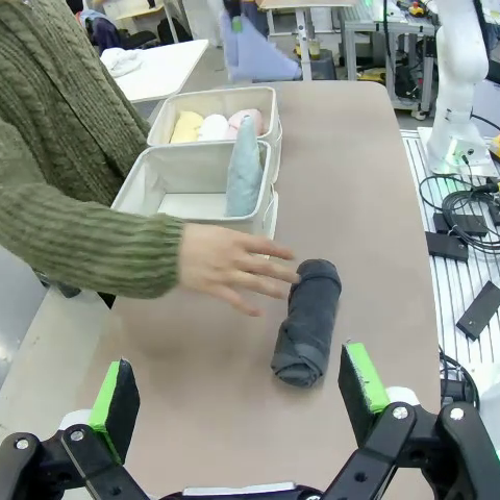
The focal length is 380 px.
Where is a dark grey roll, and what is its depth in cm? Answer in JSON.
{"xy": [299, 364], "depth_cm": 49.7}
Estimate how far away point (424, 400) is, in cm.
46.9
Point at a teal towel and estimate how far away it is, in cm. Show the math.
Pixel: (244, 181)
Edge pixels: (229, 165), (260, 167)
Size in pixels = √((260 - 229)² + (167 - 165)²) = 31 px
True size ≈ 5.8 cm
Distance = focal length × true size / size in pixels = 380 × 5.8 / 31 = 71.1 cm
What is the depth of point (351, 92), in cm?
102.1
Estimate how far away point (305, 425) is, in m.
0.502
